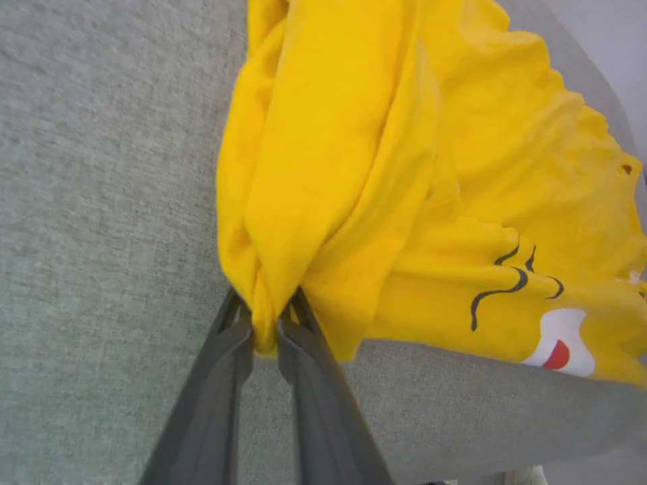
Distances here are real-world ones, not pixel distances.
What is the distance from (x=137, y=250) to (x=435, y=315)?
0.389 ft

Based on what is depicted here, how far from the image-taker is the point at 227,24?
0.11 m

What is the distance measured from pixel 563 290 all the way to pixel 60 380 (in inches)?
9.56

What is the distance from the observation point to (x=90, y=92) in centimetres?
8.9

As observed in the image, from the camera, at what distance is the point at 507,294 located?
17.8cm

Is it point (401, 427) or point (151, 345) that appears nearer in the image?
point (151, 345)

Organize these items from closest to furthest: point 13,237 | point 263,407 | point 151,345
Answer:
point 13,237 < point 151,345 < point 263,407

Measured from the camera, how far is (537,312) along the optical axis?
193 millimetres

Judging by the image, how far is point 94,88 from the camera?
9.0 cm

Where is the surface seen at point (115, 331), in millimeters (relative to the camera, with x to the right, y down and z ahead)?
(-62, 27, 93)

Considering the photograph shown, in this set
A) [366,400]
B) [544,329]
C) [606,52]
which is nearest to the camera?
[366,400]

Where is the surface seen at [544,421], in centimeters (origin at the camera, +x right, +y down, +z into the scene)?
(15.5, 12.7, 25.3)

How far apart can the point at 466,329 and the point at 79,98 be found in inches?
6.80

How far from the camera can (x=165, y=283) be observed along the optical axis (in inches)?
4.02

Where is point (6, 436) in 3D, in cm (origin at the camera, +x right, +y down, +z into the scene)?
(-8.4, 5.2, 7.6)

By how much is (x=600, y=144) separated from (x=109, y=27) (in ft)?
1.12

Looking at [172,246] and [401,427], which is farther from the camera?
[401,427]

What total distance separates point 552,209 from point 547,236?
1.7 cm

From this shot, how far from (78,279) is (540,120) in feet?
0.82

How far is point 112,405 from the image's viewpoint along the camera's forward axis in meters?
0.09

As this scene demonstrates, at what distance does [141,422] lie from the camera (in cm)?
9.6

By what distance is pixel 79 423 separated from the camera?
0.09 meters

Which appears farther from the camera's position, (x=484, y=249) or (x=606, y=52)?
(x=606, y=52)
